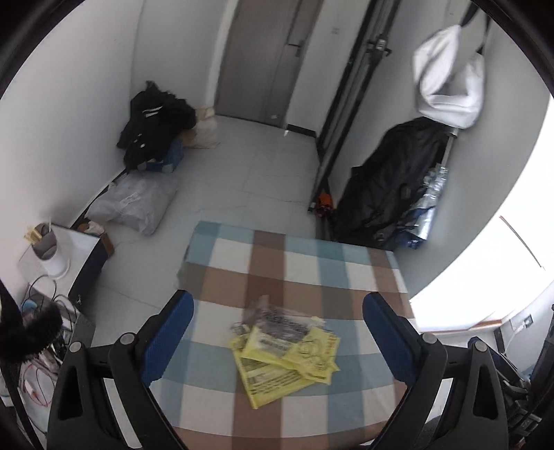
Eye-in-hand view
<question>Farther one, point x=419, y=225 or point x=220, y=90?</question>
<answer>Point x=220, y=90, it's more distant.</answer>
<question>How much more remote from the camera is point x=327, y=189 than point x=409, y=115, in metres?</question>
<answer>Looks like 0.74 m.</answer>
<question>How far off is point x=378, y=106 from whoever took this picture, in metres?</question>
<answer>It's about 0.75 m away.</answer>
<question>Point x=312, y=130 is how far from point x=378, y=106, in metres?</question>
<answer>It comes to 1.58 m.</answer>
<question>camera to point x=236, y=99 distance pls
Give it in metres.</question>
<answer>Its depth is about 2.00 m.</answer>
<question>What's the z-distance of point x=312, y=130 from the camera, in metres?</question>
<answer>Looks like 2.21 m.</answer>
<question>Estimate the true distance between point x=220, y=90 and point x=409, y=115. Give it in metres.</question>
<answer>I get 2.11 m.</answer>
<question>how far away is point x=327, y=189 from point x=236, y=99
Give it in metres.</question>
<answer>Roughly 1.60 m.</answer>
